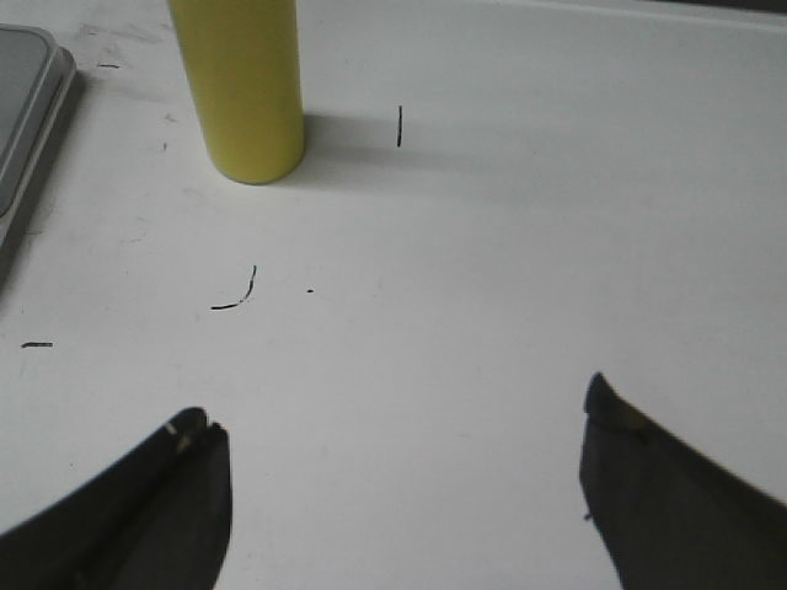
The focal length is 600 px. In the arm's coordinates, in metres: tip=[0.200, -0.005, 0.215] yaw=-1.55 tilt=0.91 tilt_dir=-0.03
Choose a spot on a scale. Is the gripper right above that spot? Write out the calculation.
Scale: at (37, 68)
Going straight down, the gripper lands at: (378, 570)
Error right in the image ≈ -0.210 m
Error up in the image ≈ 0.276 m
Image right, in the arm's axes = (cos(yaw), sin(yaw)) = (cos(-1.55), sin(-1.55)) = (0.021, -1.000)
Image up, in the arm's axes = (-sin(yaw), cos(yaw)) = (1.000, 0.021)
Move = error right × image right + error up × image up = -0.210 × (0.021, -1.000) + 0.276 × (1.000, 0.021) = (0.272, 0.216) m
Goal = tip + move = (0.200, -0.005) + (0.272, 0.216) = (0.472, 0.211) m
Distance to move = √(0.272² + 0.216²) = 0.347 m
Lined up (within 0.02 m)? 0.347 ≥ 0.02, so no
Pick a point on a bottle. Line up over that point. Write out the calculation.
Bottle: at (239, 43)
Going straight down, the gripper lands at: (378, 570)
Error right in the image ≈ -0.070 m
Error up in the image ≈ 0.220 m
Image right, in the arm's axes = (cos(yaw), sin(yaw)) = (cos(-1.55), sin(-1.55)) = (0.021, -1.000)
Image up, in the arm's axes = (-sin(yaw), cos(yaw)) = (1.000, 0.021)
Move = error right × image right + error up × image up = -0.070 × (0.021, -1.000) + 0.220 × (1.000, 0.021) = (0.219, 0.075) m
Goal = tip + move = (0.200, -0.005) + (0.219, 0.075) = (0.419, 0.070) m
Distance to move = √(0.219² + 0.075²) = 0.231 m
Lined up before moving (within 0.02 m)? 0.231 ≥ 0.02, so no
